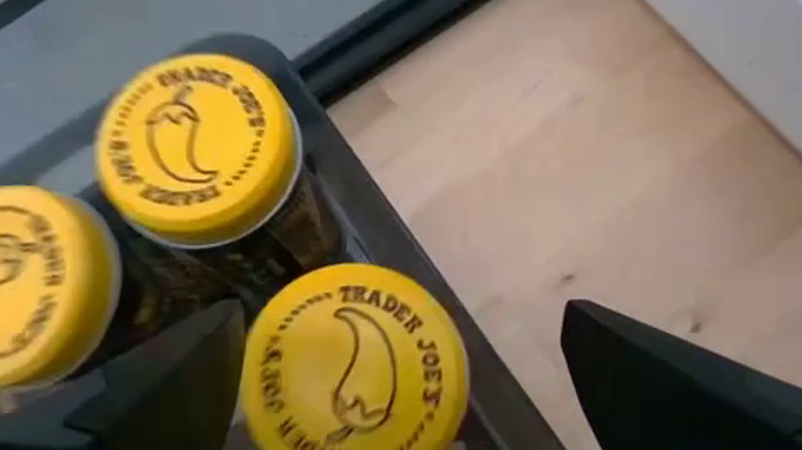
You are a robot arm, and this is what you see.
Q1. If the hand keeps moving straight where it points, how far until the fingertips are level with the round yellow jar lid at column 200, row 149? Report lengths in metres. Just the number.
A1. 0.029

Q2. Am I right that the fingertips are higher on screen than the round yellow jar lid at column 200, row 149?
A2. no

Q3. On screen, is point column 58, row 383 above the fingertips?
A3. no

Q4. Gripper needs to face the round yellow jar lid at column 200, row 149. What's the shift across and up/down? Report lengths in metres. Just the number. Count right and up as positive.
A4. -0.045, +0.032

